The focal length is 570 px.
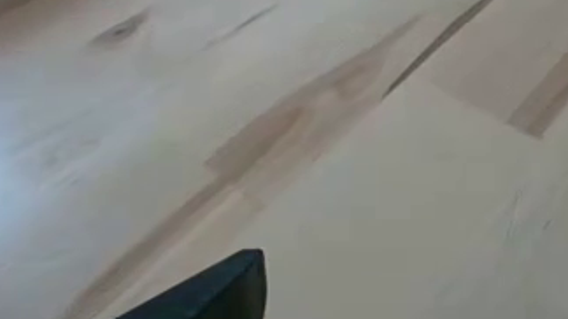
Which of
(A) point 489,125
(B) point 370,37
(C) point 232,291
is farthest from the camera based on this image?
(B) point 370,37

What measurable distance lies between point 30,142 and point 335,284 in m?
0.10

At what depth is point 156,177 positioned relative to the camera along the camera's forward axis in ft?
0.52

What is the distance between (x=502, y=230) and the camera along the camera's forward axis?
13.6 cm

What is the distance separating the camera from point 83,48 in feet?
0.64

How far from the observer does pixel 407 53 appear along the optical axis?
0.18m

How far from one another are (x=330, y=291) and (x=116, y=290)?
4.9 centimetres

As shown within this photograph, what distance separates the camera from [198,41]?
19.1 centimetres

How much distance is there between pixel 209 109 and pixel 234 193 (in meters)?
0.03

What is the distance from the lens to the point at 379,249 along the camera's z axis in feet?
0.45

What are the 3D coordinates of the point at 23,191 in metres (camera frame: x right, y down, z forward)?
(-0.065, 0.009, 0.159)

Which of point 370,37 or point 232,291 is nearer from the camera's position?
point 232,291

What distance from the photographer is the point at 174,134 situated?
16.7cm

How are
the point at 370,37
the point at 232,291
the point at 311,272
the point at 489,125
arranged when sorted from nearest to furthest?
the point at 232,291, the point at 311,272, the point at 489,125, the point at 370,37

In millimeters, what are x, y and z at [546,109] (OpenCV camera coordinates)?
(78, -15, 160)

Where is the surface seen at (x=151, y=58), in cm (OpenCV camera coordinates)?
(-4.0, -3.1, 18.8)

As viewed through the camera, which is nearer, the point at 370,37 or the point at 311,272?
the point at 311,272

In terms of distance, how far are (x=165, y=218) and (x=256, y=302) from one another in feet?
0.18

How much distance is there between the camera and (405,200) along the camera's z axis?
14.5 centimetres

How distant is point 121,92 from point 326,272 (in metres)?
0.09

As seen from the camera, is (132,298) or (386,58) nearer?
(132,298)

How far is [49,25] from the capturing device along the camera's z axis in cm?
20.3

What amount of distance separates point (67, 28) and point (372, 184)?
0.12 meters
